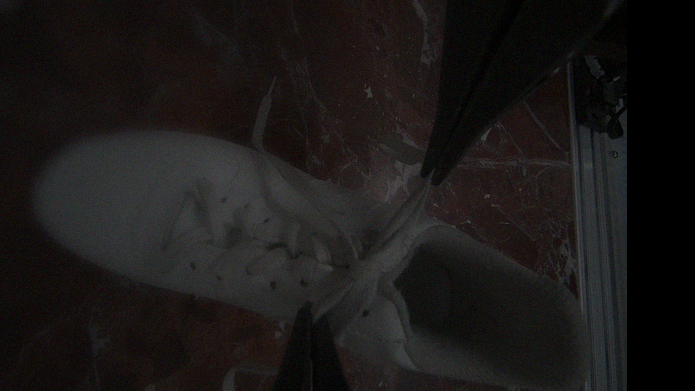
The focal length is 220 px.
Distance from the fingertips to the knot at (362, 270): 3 cm.
